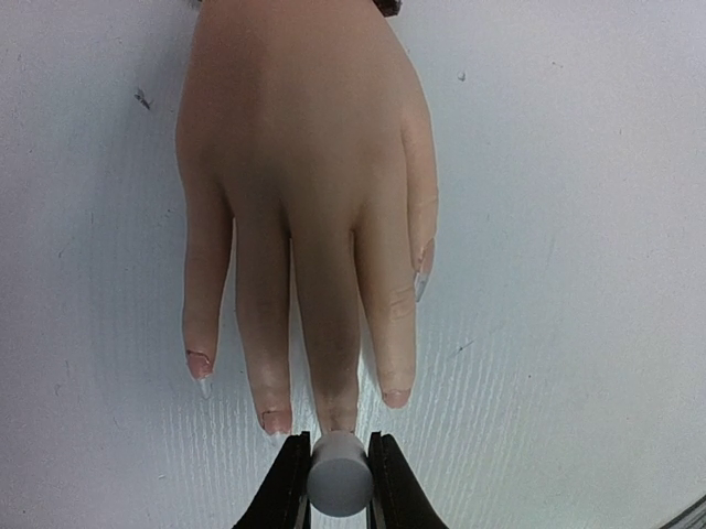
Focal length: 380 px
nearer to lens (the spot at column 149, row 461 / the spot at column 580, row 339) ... spot at column 149, row 461
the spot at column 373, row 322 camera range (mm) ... 116
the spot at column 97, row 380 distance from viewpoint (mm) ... 123
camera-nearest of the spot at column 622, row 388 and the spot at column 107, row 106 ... spot at column 107, row 106
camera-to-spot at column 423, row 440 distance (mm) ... 150
